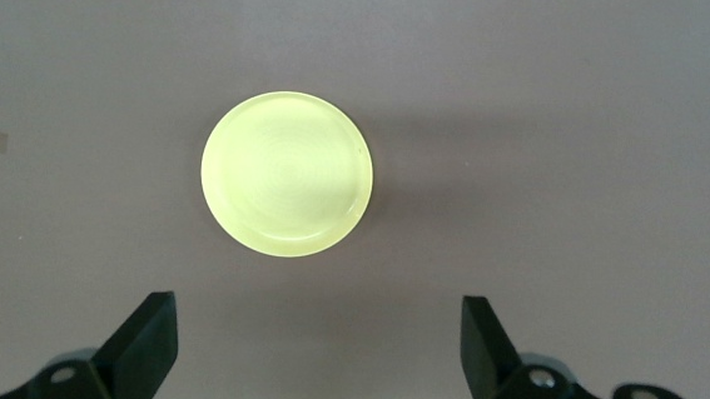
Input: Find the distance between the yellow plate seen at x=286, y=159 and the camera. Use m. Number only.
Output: 0.537
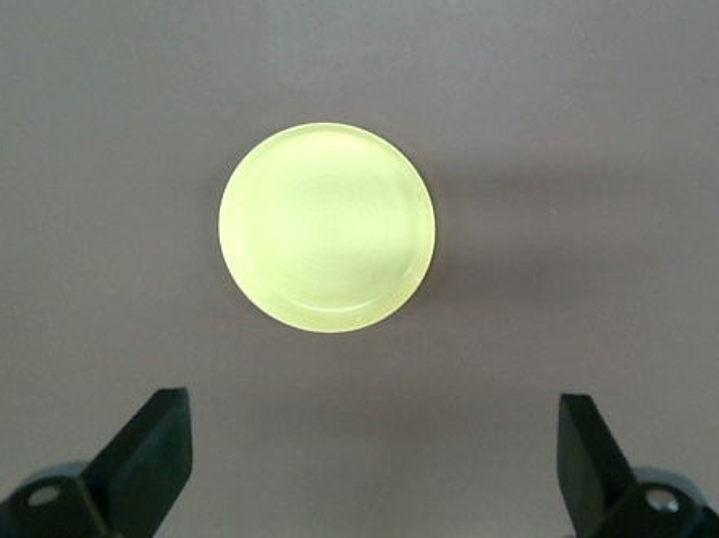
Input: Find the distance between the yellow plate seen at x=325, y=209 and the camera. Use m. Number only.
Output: 0.549
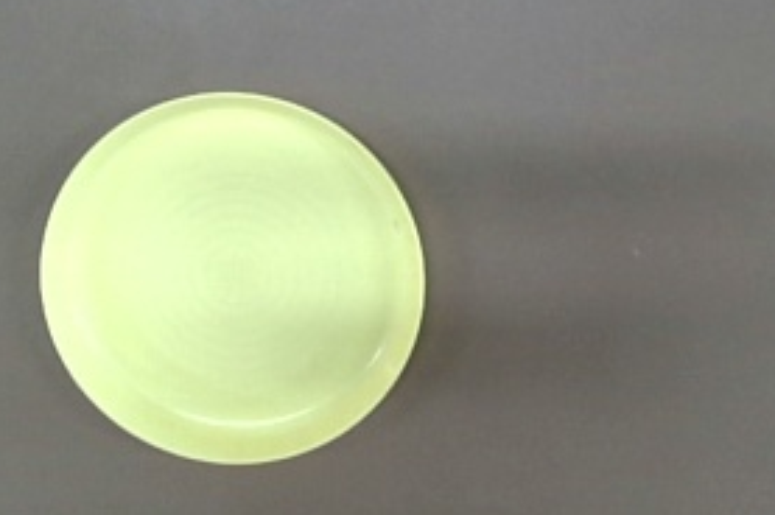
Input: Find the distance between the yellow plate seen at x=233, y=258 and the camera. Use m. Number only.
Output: 0.536
